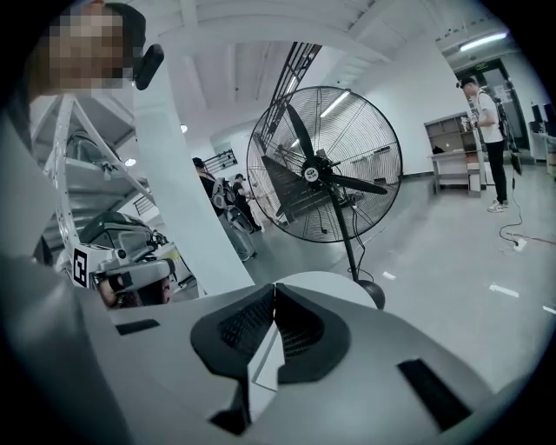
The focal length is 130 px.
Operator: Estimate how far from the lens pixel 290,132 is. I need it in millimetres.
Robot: 558mm
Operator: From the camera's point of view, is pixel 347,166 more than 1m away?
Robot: No
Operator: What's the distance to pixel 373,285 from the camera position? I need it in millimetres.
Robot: 897mm
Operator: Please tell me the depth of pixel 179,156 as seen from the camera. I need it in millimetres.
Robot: 550mm
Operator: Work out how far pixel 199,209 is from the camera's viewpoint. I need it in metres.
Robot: 0.620m
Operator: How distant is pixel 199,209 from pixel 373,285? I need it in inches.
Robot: 54.4in
